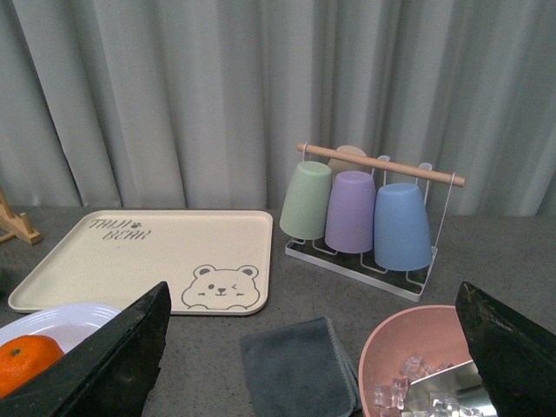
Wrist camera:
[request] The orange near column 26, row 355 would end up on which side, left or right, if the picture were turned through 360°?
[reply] left
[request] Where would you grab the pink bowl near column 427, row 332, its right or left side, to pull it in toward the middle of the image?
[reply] left
